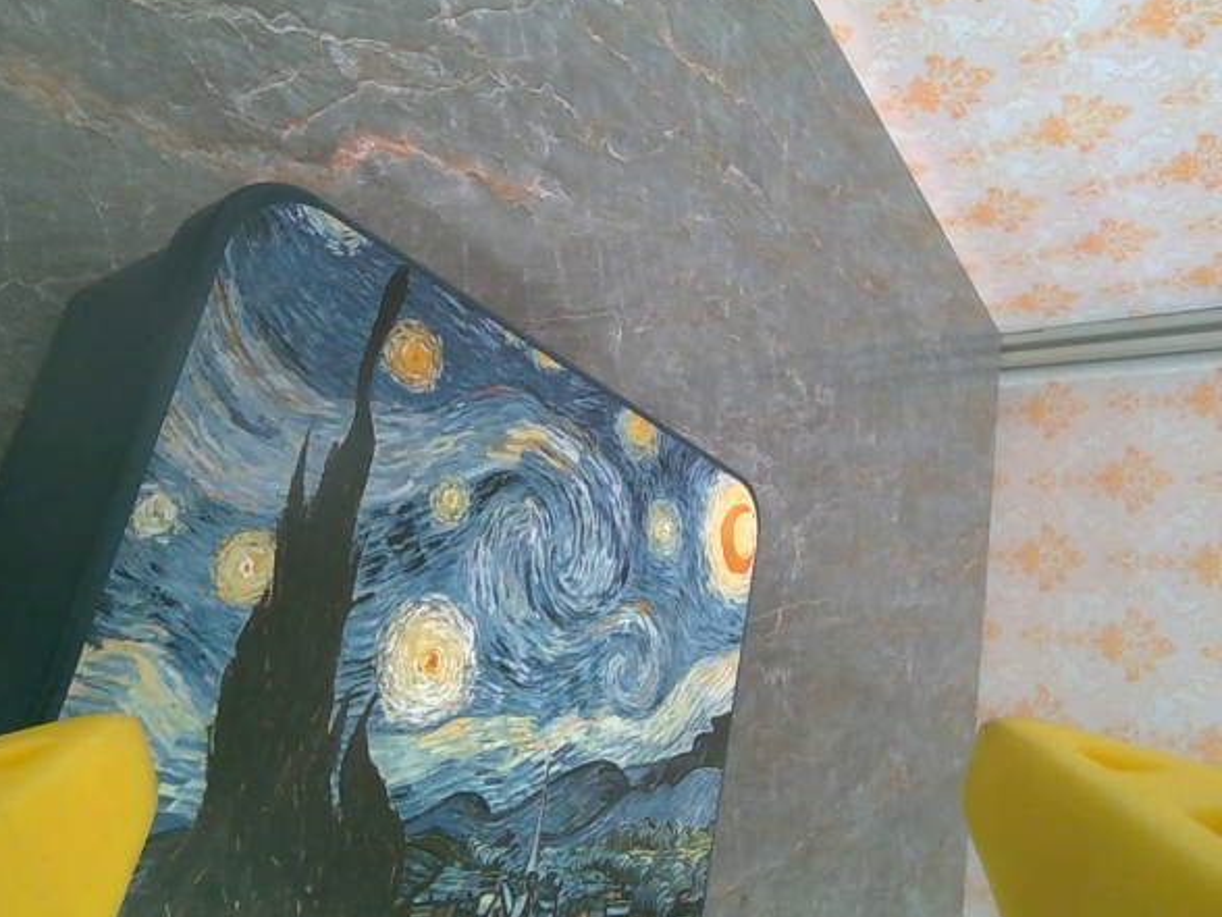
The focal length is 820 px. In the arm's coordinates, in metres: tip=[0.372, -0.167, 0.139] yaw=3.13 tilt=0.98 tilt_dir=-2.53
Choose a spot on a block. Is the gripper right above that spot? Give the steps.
Block: pixel (558, 836)
Spot straight below the gripper: (299, 689)
Offset right in the picture ≈ 0.060 m
Offset up in the picture ≈ -0.041 m
Picture right, in the arm's axes = (cos(yaw), sin(yaw)) = (cos(3.13), sin(3.13)) = (-1.000, 0.012)
Picture up, in the arm's axes = (-sin(yaw), cos(yaw)) = (-0.012, -1.000)
Move = offset right × picture right + offset up × picture up = 0.060 × (-1.000, 0.012) + (-0.041) × (-0.012, -1.000) = (-0.060, 0.042) m
Goal = tip + move = (0.372, -0.167) + (-0.060, 0.042) = (0.312, -0.125) m
Length of the move = √((-0.060)² + 0.042²) = 0.073 m
Lined up (within 0.02 m)? 0.073 ≥ 0.02, so no
